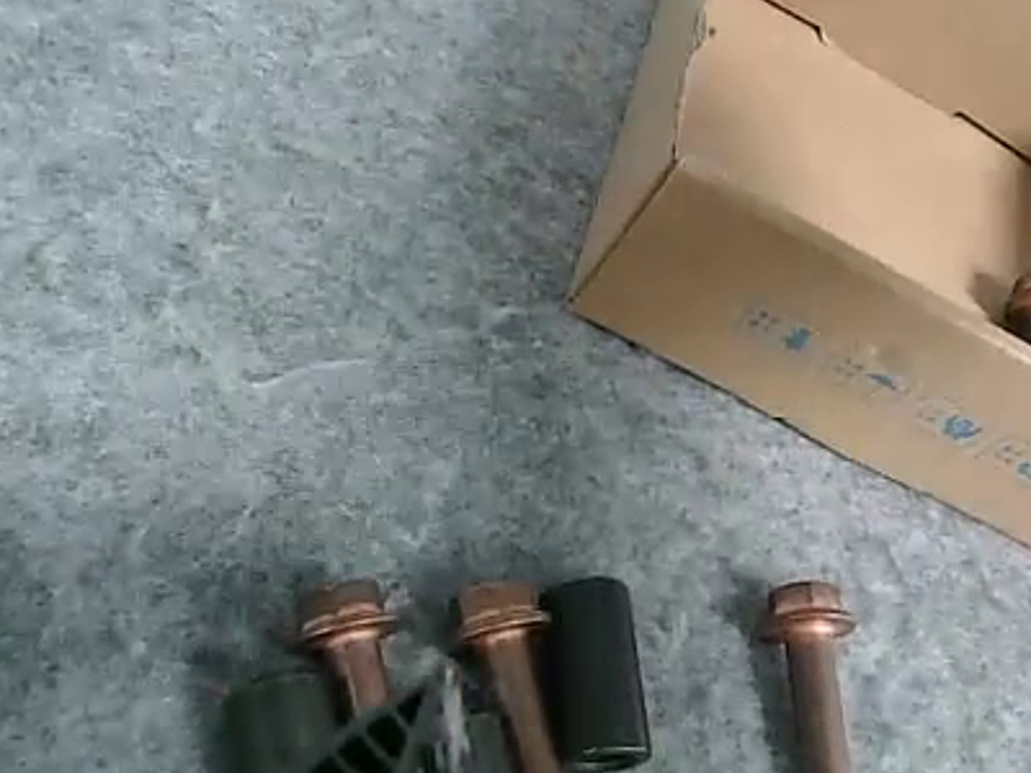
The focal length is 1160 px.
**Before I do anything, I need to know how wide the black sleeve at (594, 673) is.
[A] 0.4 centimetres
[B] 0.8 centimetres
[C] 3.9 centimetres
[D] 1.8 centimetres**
D

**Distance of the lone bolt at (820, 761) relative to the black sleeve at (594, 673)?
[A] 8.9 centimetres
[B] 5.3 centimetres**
B

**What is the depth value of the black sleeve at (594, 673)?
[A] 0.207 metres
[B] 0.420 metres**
A

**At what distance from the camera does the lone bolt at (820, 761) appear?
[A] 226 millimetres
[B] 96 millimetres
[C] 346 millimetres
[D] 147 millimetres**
A

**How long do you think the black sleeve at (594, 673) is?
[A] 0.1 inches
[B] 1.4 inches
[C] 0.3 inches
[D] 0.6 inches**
B

